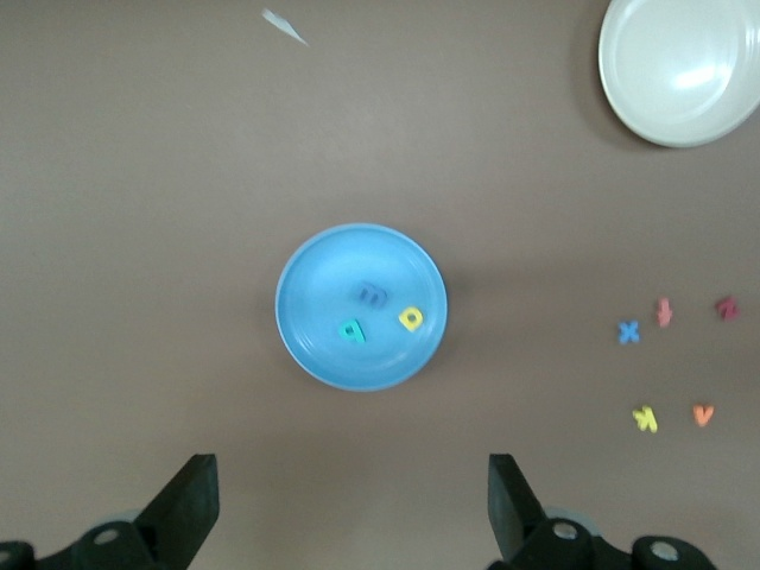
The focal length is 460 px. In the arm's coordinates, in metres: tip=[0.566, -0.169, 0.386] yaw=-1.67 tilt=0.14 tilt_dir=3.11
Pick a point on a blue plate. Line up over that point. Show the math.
Blue plate: pixel (327, 267)
Spot straight below the gripper: (371, 267)
Gap right in the image ≈ -0.052 m
Gap up in the image ≈ 0.001 m
Image right, in the arm's axes = (cos(yaw), sin(yaw)) = (cos(-1.67), sin(-1.67)) = (-0.099, -0.995)
Image up, in the arm's axes = (-sin(yaw), cos(yaw)) = (0.995, -0.099)
Move = gap right × image right + gap up × image up = -0.052 × (-0.099, -0.995) + 0.001 × (0.995, -0.099) = (0.006, 0.052) m
Goal = tip + move = (0.566, -0.169) + (0.006, 0.052) = (0.572, -0.117) m
Length of the move = √(0.006² + 0.052²) = 0.052 m
Already lined up (within 0.02 m)? 0.052 ≥ 0.02, so no
